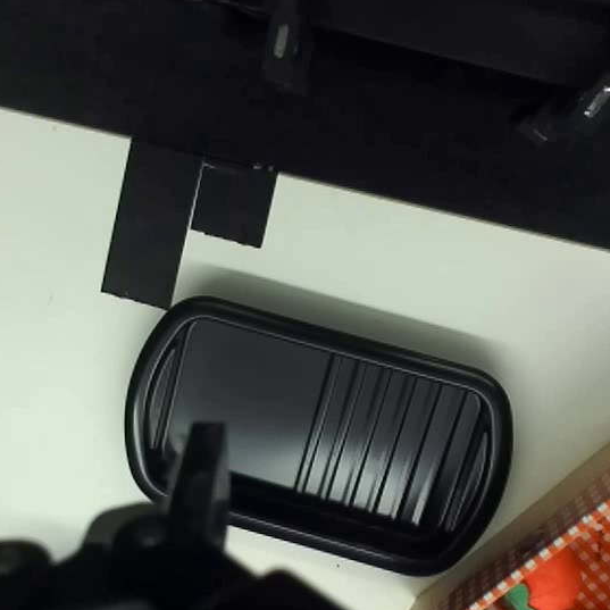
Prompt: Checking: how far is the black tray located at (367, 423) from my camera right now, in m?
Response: about 0.580 m

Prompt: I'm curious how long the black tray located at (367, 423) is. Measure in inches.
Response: about 10.2 in

